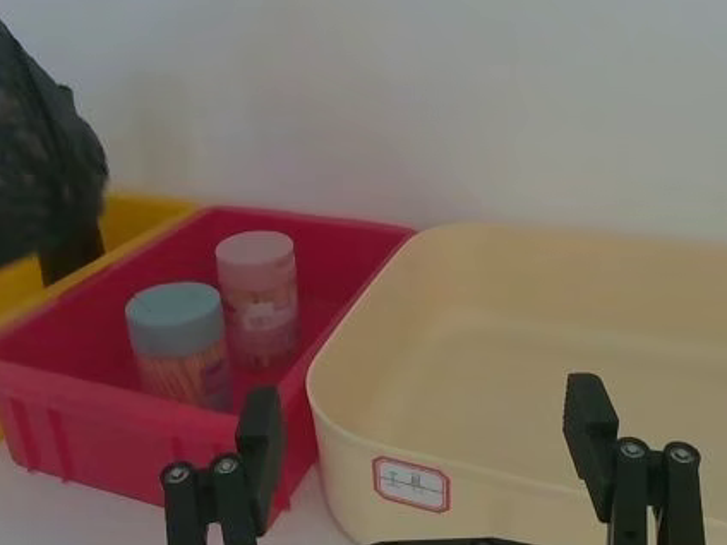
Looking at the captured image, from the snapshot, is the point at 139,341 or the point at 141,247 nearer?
the point at 139,341

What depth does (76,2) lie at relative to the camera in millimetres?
538

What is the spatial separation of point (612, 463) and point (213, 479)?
0.087m

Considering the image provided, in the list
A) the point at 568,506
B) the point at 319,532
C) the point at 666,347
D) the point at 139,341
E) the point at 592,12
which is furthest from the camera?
the point at 666,347

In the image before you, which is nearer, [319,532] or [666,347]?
[319,532]

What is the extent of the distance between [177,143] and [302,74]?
0.131 m

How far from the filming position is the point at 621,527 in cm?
13.2

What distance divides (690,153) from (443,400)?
0.222 meters

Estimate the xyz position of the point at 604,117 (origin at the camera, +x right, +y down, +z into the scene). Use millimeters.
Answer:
(157, -101, 427)

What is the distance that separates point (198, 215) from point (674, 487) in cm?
43.5

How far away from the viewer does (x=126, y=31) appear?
532 mm

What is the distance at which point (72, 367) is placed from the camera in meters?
0.407

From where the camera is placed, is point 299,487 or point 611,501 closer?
point 611,501

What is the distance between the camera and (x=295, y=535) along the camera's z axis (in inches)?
12.92

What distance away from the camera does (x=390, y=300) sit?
0.416m

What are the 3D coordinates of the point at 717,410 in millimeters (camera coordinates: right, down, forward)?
(211, 83, 391)

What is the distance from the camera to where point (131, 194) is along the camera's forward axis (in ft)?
1.856

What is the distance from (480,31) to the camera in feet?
1.425

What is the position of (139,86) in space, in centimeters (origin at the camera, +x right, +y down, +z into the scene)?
(-18.0, -15.0, 54.8)

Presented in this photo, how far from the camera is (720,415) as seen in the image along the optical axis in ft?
1.268

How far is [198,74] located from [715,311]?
411 mm

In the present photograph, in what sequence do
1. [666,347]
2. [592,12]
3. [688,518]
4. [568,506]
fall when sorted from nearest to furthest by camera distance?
[688,518] → [568,506] → [592,12] → [666,347]

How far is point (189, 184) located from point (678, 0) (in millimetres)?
390
